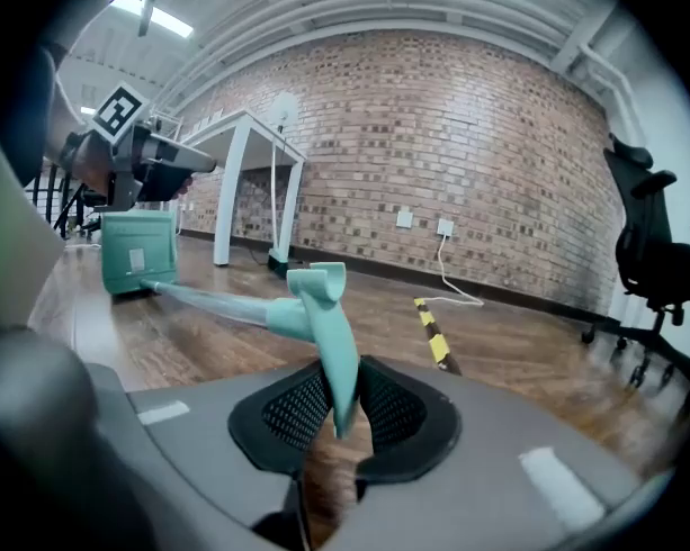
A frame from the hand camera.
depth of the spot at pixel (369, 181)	99.8 centimetres
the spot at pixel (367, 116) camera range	91.3 centimetres
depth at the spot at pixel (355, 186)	102.9 centimetres
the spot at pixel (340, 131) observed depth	98.5 centimetres
